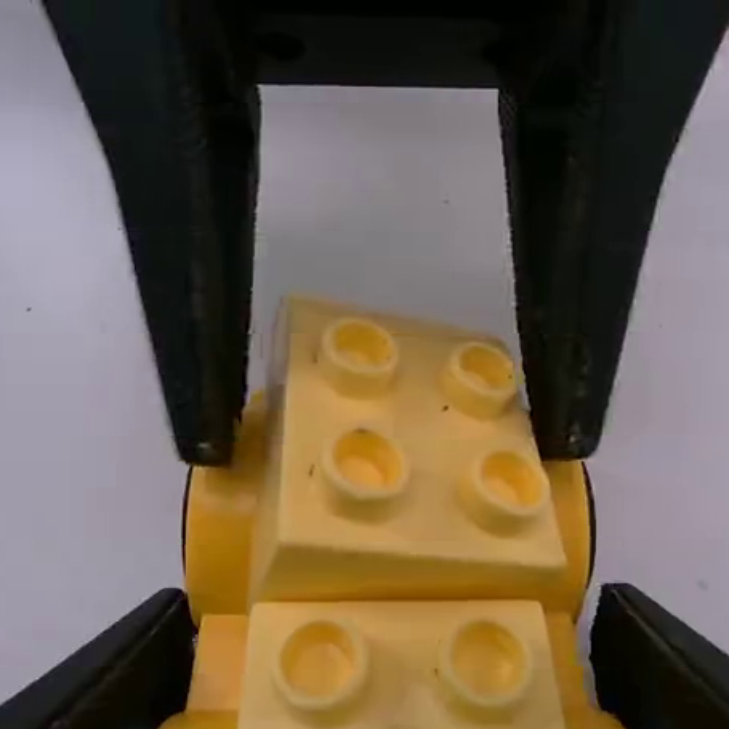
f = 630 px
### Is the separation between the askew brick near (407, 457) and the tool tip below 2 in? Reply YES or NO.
YES

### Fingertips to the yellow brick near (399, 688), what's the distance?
3.3 cm

